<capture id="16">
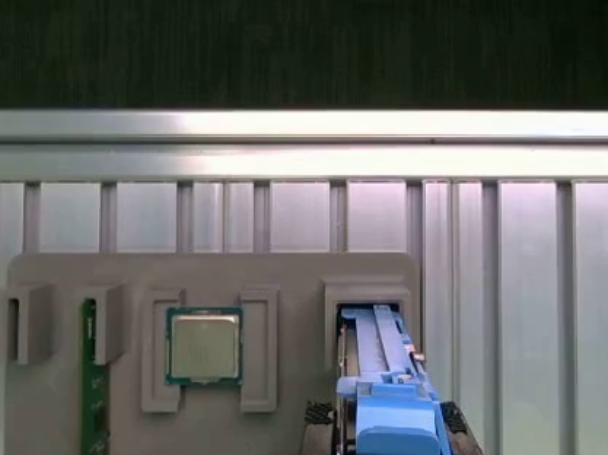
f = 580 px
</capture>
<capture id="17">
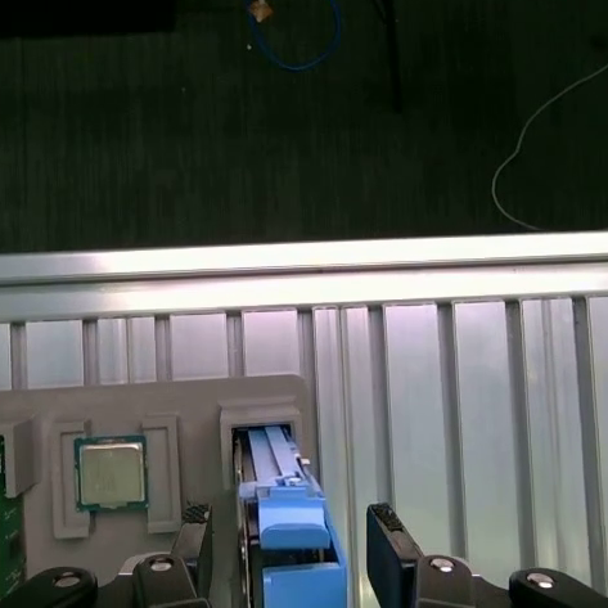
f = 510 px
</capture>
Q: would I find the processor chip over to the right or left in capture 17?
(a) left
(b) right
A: a
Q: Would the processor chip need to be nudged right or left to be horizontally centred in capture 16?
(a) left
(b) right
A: b
